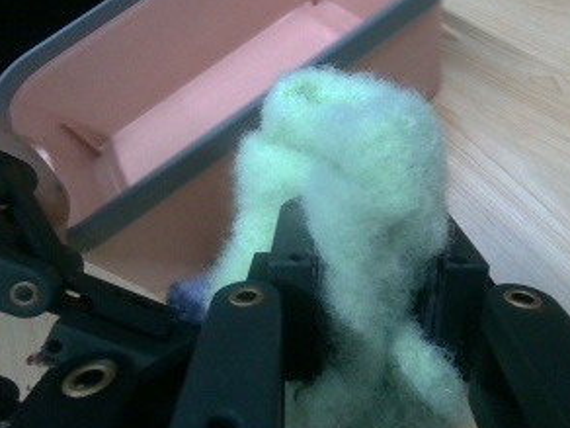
**Question:** By what amount is point (463, 155) deeper than point (444, 393)? Measure in millimetres. Format: JSON
**Answer:** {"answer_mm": 173}

**Question:** Is the camera closer to point (323, 413) than to point (184, 137)? Format: JSON
**Answer:** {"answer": true}

**Question:** How far from the camera would you say point (414, 247) is? Measure in millimetres. Format: JSON
**Answer:** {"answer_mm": 76}

**Question:** Can you tell how far point (270, 131) is from the camera? Measure in millimetres. Format: JSON
**Answer:** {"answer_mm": 87}

**Question:** the depth at point (440, 366)? Measure in millimetres. Format: JSON
**Answer:** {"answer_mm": 75}

